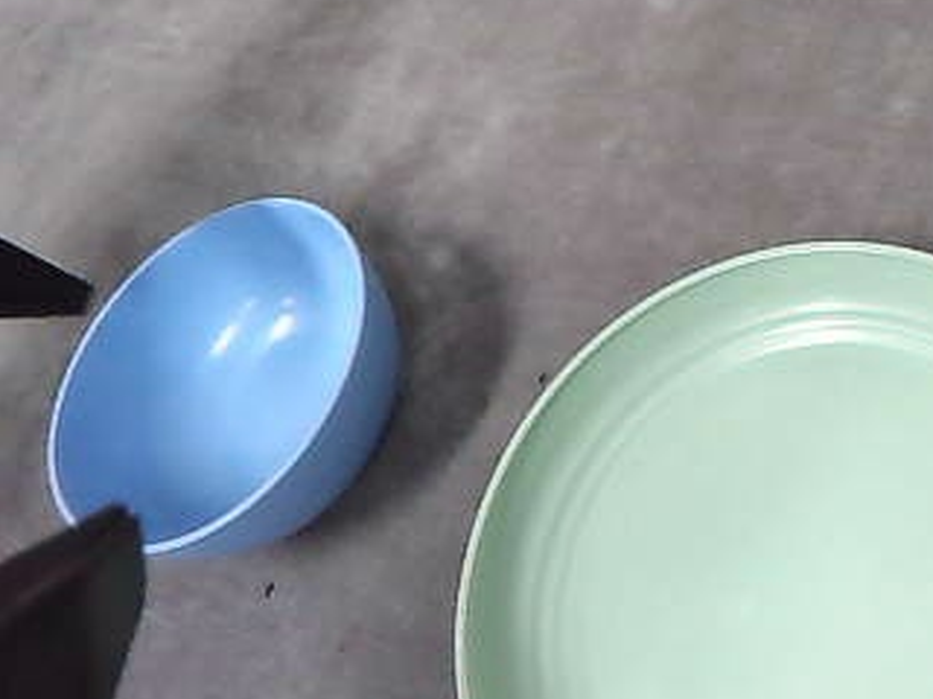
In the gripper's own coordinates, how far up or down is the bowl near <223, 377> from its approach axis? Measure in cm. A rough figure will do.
17 cm down
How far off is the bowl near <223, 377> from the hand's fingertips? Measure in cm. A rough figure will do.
approx. 42 cm
